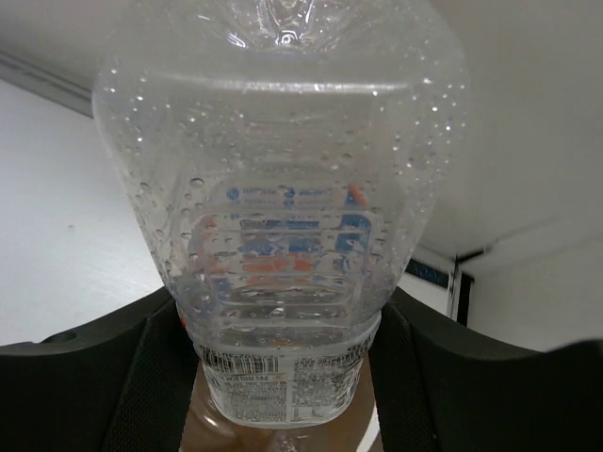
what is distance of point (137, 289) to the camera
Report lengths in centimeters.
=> about 50 centimeters
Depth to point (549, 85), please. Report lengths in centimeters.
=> about 36 centimeters
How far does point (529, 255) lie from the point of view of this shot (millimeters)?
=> about 596 millimeters
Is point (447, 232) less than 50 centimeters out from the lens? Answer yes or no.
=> no
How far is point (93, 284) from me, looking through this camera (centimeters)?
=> about 48 centimeters
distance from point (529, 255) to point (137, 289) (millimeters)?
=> about 604 millimeters
